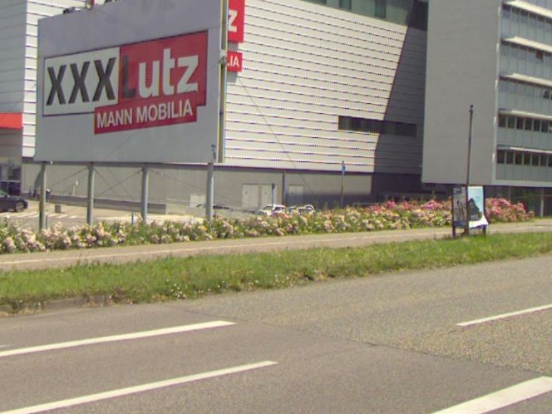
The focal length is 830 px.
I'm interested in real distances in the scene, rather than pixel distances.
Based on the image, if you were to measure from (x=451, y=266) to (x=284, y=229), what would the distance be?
607 cm

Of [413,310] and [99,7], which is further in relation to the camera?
[99,7]

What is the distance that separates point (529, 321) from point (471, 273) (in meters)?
4.56

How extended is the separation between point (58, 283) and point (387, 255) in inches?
271

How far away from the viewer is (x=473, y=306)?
34.4ft

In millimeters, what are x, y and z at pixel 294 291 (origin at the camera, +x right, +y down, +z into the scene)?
(215, 1079, 11214)

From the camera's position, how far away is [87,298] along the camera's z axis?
9.80 m

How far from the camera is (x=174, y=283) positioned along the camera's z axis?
10768 millimetres

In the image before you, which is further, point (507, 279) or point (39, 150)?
point (39, 150)

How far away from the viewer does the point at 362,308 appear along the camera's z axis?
9.94 meters

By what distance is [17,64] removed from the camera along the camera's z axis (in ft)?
207

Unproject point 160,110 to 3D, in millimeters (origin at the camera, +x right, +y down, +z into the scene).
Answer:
(-2895, -2333, 20368)

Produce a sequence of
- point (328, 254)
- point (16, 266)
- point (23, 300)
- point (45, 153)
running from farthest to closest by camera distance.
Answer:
1. point (45, 153)
2. point (328, 254)
3. point (16, 266)
4. point (23, 300)

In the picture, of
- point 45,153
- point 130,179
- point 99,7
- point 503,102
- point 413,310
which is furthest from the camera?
point 503,102

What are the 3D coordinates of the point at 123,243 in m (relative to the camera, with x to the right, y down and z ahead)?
(-3.07, 0.72, 16.36)

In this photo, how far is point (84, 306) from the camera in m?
9.66

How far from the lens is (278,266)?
503 inches

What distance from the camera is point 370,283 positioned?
12335 mm

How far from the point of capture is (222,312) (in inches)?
374

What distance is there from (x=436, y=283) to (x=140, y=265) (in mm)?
4343

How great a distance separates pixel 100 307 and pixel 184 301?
1.10m

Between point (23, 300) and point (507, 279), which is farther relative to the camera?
point (507, 279)

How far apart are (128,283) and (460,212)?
10.4 m
